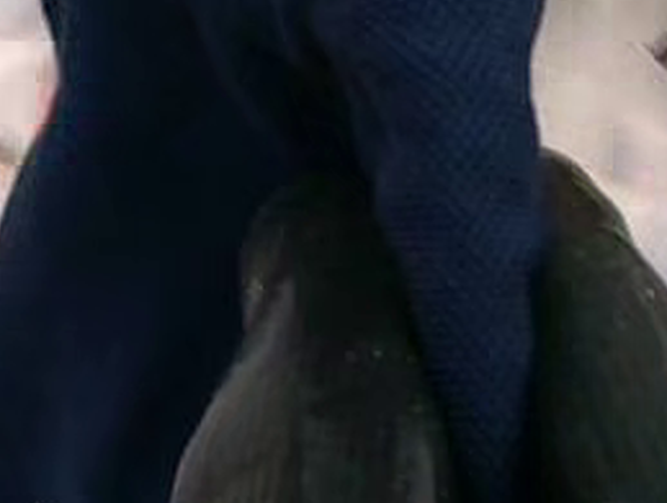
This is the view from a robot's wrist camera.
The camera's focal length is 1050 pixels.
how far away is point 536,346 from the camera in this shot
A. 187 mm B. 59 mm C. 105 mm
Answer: B
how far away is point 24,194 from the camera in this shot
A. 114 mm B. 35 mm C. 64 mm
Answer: A
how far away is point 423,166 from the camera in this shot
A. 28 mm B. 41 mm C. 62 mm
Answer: C
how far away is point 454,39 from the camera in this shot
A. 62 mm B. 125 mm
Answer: A
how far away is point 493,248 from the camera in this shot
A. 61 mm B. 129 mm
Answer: A
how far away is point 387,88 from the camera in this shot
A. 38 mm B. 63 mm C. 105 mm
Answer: B
